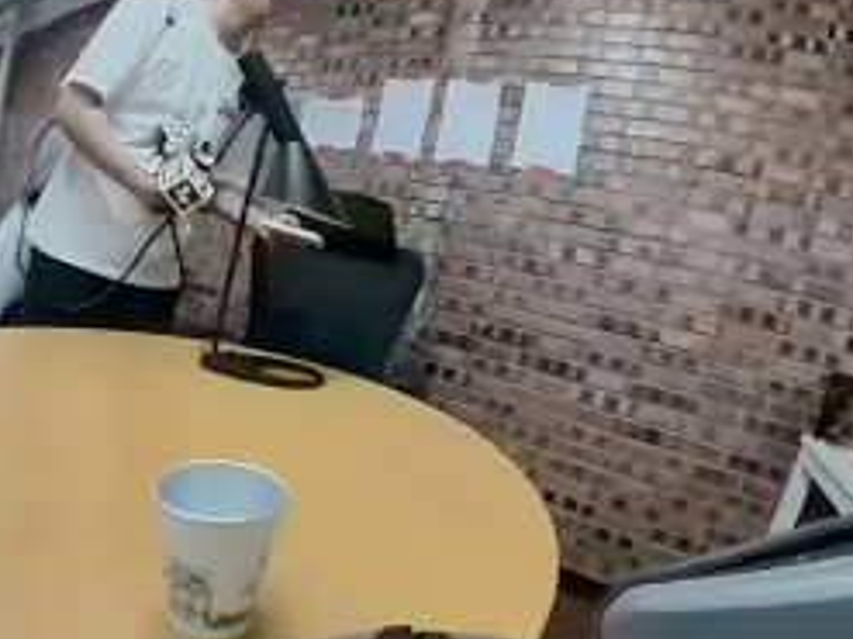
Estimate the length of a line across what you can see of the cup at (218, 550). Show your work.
Physical span: about 6.0 cm
Edges: (164, 550), (271, 550)
Span in pixels = 271 - 164 = 107 px
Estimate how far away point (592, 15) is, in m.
1.452
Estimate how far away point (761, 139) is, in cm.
127.9
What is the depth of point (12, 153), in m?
3.340
